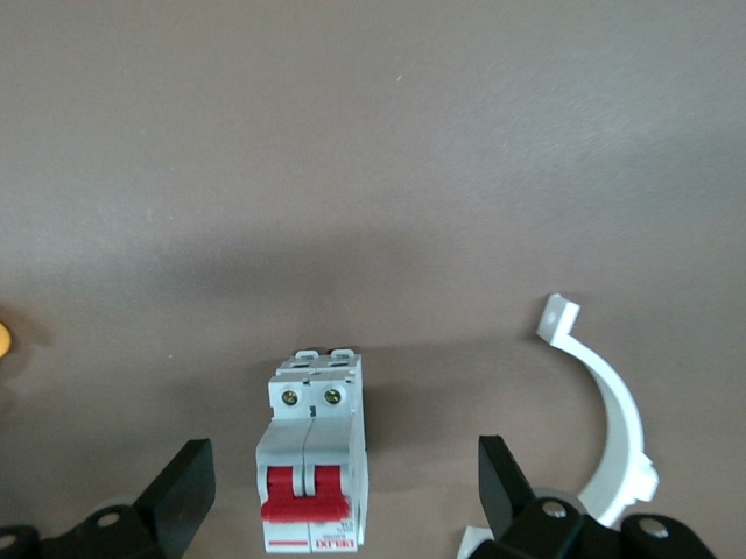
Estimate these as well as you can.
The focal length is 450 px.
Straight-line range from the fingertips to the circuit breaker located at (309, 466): 15 mm.
